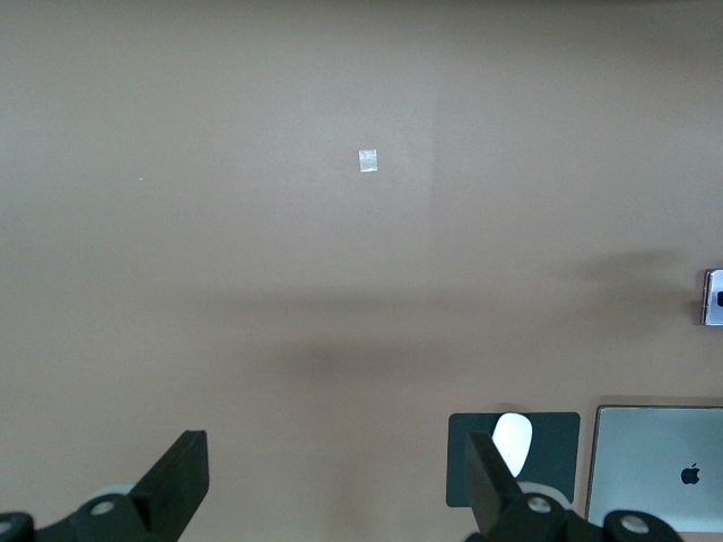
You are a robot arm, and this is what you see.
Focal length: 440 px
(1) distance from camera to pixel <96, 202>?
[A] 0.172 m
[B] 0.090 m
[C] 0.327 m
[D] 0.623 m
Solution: D
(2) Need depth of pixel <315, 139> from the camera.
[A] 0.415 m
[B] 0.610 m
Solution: B
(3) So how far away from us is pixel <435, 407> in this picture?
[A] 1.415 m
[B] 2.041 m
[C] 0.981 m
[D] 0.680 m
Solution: D
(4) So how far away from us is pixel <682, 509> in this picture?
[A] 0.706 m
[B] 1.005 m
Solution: A
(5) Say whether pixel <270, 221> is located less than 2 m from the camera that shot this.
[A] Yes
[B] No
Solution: A
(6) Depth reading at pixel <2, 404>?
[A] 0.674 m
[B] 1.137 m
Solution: A
